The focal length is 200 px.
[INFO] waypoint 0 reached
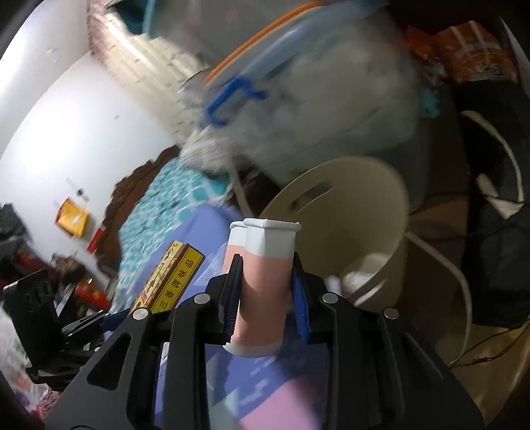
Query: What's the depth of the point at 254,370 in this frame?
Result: Approximately 140 mm
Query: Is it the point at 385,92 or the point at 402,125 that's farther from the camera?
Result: The point at 402,125
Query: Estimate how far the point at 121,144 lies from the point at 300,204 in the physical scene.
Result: Approximately 2538 mm
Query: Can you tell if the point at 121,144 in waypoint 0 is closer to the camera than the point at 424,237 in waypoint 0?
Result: No
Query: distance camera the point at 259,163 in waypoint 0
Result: Approximately 482 mm
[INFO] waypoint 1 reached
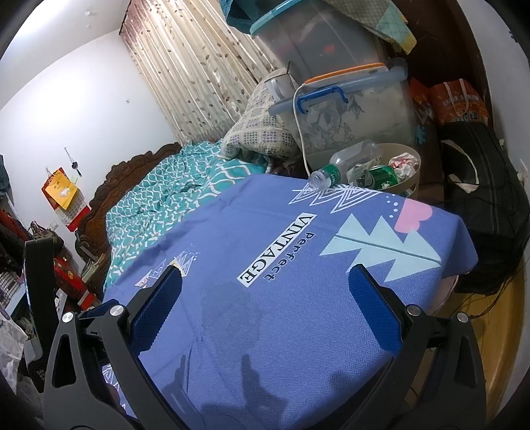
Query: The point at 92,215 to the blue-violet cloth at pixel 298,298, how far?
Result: Approximately 2442 mm
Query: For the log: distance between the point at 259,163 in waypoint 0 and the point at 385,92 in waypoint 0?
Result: Approximately 338 mm
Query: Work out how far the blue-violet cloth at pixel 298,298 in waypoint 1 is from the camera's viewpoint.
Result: Approximately 237 mm
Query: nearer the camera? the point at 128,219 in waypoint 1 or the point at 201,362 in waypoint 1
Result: The point at 201,362 in waypoint 1
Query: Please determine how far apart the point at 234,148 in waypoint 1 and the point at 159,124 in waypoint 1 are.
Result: Approximately 1972 mm
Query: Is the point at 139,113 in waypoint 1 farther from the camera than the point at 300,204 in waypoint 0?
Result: Yes
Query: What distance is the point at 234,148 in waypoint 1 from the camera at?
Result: Approximately 889 mm
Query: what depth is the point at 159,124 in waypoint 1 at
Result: Approximately 2187 mm
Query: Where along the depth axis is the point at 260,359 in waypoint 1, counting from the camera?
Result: Approximately 187 mm
